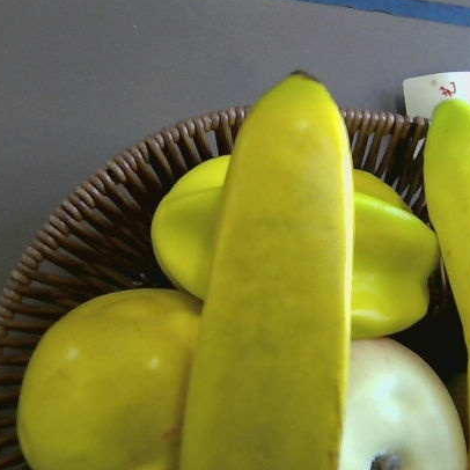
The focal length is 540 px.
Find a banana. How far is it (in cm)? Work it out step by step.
Location: (270, 362)
Edge pixels: (209, 286), (348, 302)
Span in the image = sqrt((348 - 209)^2 + (302 - 286)^2) = 140 px
Physical span: about 3.4 cm
Depth = focal length * physical span / span in the image = 540 * 3.4 / 140 = 13.1 cm
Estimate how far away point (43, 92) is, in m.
0.23
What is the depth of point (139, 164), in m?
0.20
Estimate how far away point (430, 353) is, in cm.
18.8
